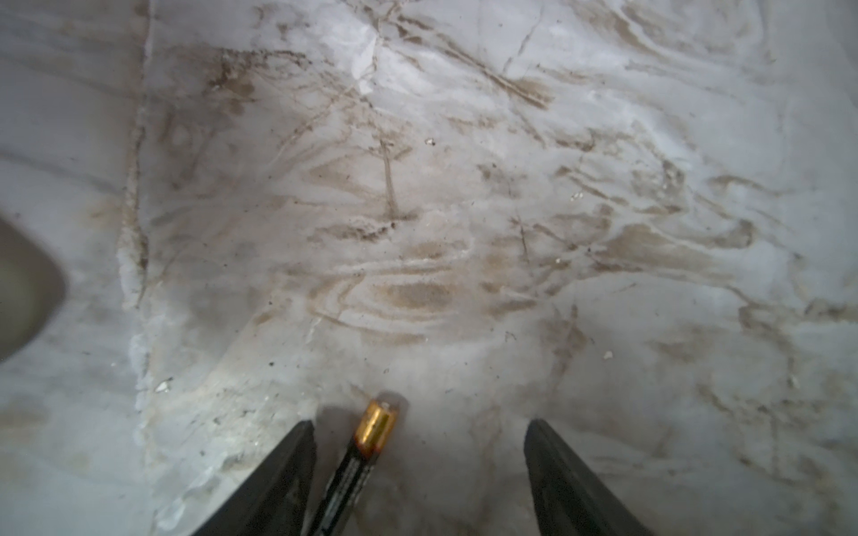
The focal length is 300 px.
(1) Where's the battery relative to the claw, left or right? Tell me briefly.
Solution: Left for the battery.
